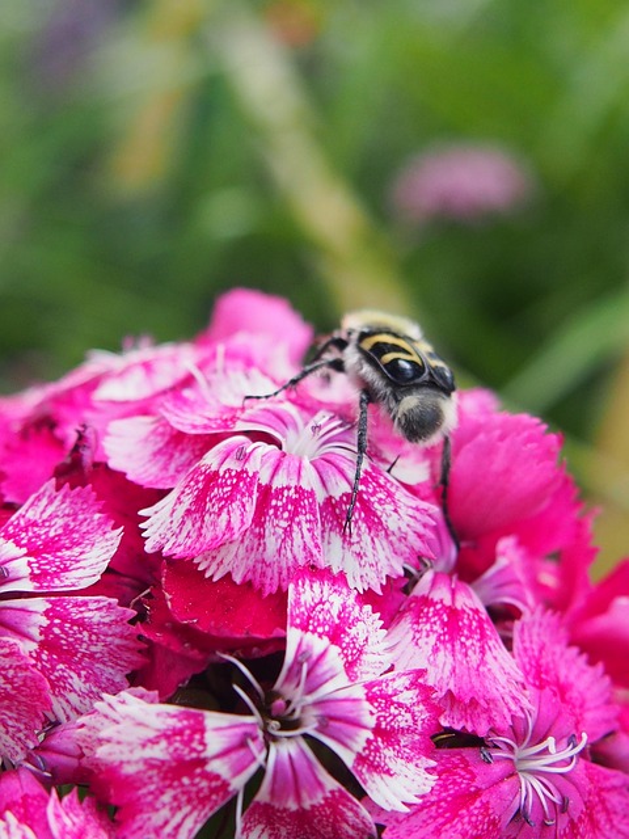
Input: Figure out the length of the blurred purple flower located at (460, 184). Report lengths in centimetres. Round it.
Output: 3 centimetres
